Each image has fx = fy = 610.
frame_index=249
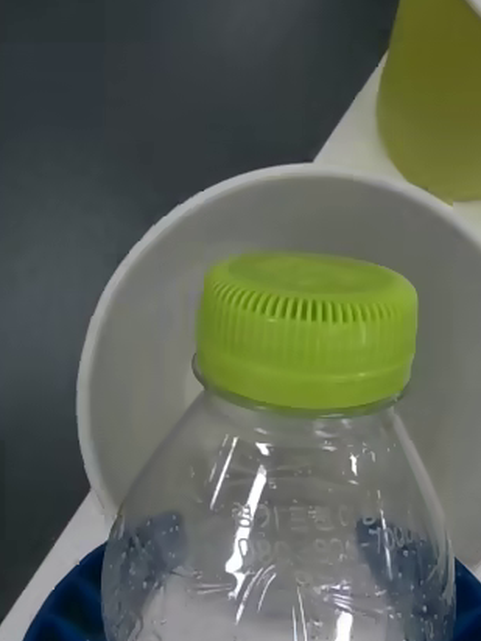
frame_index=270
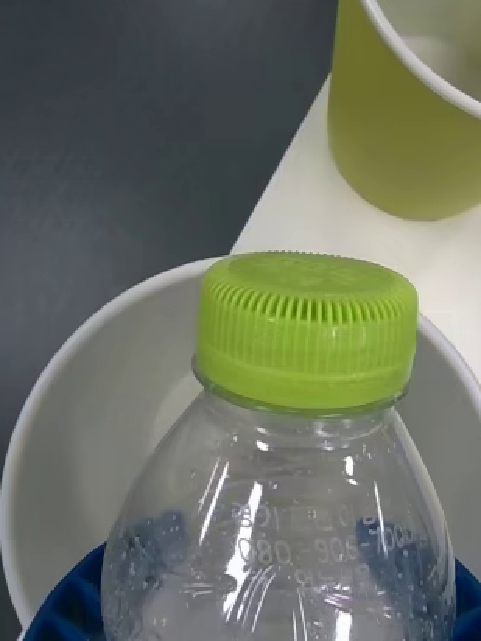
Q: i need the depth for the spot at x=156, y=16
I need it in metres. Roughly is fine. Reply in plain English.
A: The scene depth at the spot at x=156, y=16 is 1.3 m.
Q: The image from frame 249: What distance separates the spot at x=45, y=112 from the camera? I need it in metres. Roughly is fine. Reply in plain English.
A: The spot at x=45, y=112 has a depth from the camera of 1.4 m.
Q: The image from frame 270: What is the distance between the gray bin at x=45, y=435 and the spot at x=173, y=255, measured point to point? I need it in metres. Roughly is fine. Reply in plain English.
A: As the crow flies, the gray bin at x=45, y=435 to the spot at x=173, y=255 is 1.1 m.
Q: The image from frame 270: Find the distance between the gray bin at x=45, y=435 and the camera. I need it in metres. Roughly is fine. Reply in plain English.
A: The estimated depth of the gray bin at x=45, y=435 from the camera is 0.3 m.
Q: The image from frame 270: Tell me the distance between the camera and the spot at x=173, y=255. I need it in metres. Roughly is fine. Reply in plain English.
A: The estimated depth of the spot at x=173, y=255 from the camera is 1.3 m.
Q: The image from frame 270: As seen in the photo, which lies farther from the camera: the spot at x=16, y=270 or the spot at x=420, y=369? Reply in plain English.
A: Of the spot at x=16, y=270 and the spot at x=420, y=369, the one with the larger depth is the spot at x=16, y=270.
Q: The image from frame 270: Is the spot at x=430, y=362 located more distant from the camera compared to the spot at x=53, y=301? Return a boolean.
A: False
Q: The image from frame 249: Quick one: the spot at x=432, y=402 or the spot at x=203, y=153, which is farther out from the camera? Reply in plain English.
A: Out of the spot at x=203, y=153 and the spot at x=432, y=402, the one further from the camera is the spot at x=203, y=153.
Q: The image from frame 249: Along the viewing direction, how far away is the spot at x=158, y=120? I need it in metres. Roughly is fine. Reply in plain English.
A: The photo places the spot at x=158, y=120 at a depth of 1.4 m.
